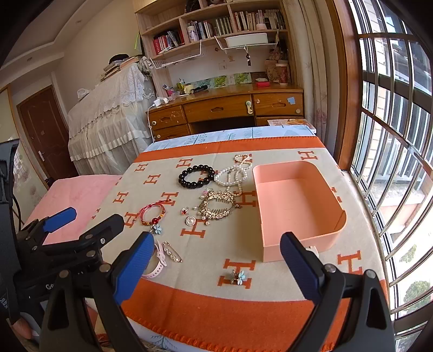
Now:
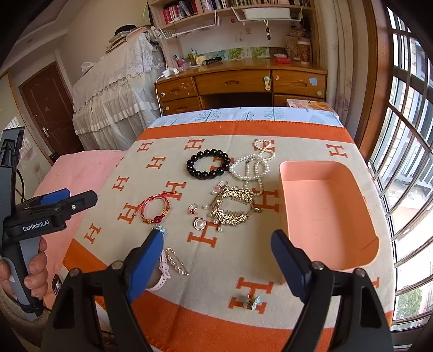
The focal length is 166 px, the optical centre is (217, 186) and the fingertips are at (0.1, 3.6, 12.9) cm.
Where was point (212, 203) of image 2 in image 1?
[200, 205]
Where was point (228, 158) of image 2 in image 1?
[213, 170]
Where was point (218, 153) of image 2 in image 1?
[204, 167]
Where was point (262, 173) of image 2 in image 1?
[241, 179]
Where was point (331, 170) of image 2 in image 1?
[300, 169]
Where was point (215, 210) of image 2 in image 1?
[203, 209]
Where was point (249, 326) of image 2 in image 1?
[238, 301]
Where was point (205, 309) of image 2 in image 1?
[197, 288]
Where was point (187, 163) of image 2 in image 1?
[179, 177]
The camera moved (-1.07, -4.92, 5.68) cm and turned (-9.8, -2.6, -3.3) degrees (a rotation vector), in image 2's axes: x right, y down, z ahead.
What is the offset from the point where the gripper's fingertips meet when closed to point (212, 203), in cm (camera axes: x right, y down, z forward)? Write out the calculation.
Same point in image 1: (200, 205)
Lens distortion: small
With the camera's turn undone = (200, 205) rotated by (9.8, 2.6, 3.3) degrees = (207, 176)
Disparity in y = 176 − 203 = -27 px
Pixels from centre = 176 − 186 = -10 px
Depth = (focal length × move down − pixels from centre × move ahead) / disparity = (166 × (-4.92) − (-10) × 5.68) / (-27) = (-816.72 − (-56.8)) / (-27) = -759.92 / (-27) = 28.1 cm
Right of the camera = (x − centre x) × depth / focal length = (212 − 217) × 28.1 / 166 = -0.8 cm
Down from the camera = (y − centre y) × depth / focal length = (203 − 186) × 28.1 / 166 = 2.9 cm
Offset = (right, down, depth) − fingertips = (-0.8, 2.9, 28.1) − (0.1, 3.6, 12.9) = (-0.9, -0.7, 15.2) cm
If I closed now, would that point be between the fingertips? no
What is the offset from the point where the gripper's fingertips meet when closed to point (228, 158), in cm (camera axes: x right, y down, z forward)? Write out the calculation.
Same point in image 1: (213, 170)
Lens distortion: small
With the camera's turn undone = (213, 170) rotated by (9.8, 2.6, 3.3) degrees = (222, 141)
Disparity in y = 141 − 158 = -17 px
Pixels from centre = 141 − 186 = -45 px
Depth = (focal length × move down − pixels from centre × move ahead) / disparity = (166 × (-4.92) − (-45) × 5.68) / (-17) = (-816.72 − (-255.6)) / (-17) = -561.12 / (-17) = 33.0 cm
Right of the camera = (x − centre x) × depth / focal length = (228 − 217) × 33.0 / 166 = 2.2 cm
Down from the camera = (y − centre y) × depth / focal length = (158 − 186) × 33.0 / 166 = -5.6 cm
Offset = (right, down, depth) − fingertips = (2.2, -5.6, 33.0) − (0.1, 3.6, 12.9) = (2.1, -9.2, 20.1) cm
If I closed now, would that point be between the fingertips? no
